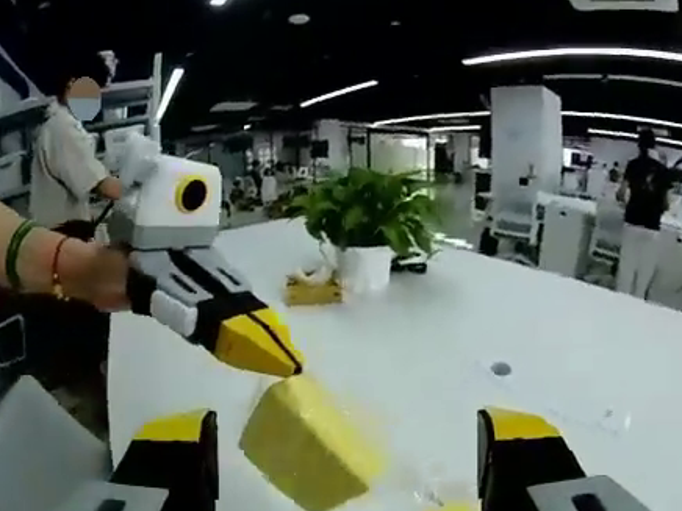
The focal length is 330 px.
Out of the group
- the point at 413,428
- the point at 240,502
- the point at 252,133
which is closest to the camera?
the point at 240,502

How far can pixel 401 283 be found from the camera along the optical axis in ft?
2.994

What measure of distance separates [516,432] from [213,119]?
6476 mm

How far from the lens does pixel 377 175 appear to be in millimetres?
773

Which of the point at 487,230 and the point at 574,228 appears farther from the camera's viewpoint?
the point at 487,230

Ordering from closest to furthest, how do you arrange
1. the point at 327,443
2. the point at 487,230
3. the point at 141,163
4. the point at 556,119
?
the point at 327,443, the point at 141,163, the point at 487,230, the point at 556,119

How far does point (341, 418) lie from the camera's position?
7.00 inches

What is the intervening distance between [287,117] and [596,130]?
5.866 meters

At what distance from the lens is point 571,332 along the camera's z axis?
574mm

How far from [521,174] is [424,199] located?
488.0cm

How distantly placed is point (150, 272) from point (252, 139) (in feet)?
20.282

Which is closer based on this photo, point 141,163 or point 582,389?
point 141,163

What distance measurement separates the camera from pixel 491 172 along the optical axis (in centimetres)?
503.3

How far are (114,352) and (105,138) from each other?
1875 mm

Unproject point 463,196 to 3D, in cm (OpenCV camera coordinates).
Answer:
(205.8, -101.5, 523.2)

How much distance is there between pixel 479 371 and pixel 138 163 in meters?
0.552

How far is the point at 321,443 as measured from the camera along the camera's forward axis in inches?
6.34

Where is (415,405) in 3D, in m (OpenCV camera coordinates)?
(0.109, 0.220, 0.440)

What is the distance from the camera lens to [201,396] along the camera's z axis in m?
0.470

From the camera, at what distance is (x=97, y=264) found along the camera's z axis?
0.209 metres

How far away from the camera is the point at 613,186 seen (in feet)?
12.355

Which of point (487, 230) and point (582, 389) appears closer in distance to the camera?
point (582, 389)

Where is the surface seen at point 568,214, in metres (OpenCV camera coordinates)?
(2.066, -0.394, 2.475)
